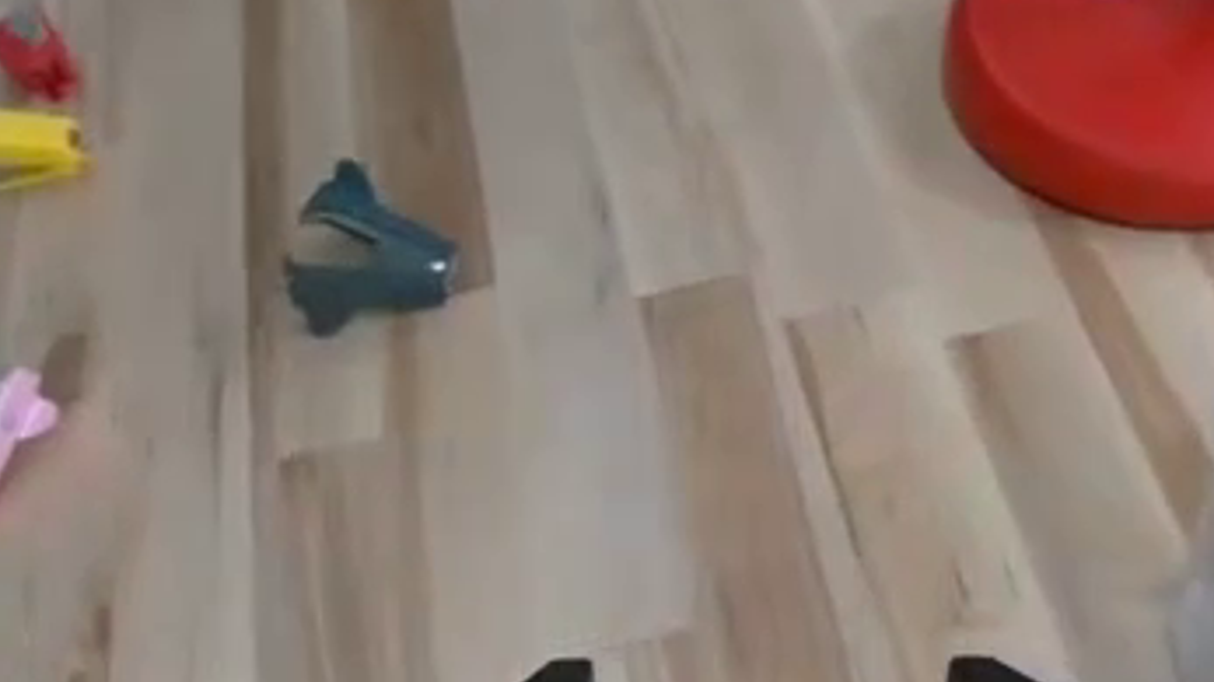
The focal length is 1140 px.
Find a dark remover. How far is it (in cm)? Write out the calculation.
Pixel: (369, 246)
Endpoints: (308, 329), (403, 217)
Apparent size = √((403 - 308)² + (329 - 217)²) = 147 px
Physical size ≈ 4.9 cm
Distance from the camera = focal length · physical size / apparent size = 1140 · 4.9 / 147 = 38.0 cm
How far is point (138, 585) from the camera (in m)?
0.345
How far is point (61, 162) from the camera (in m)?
0.426
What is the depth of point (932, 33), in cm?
42.3
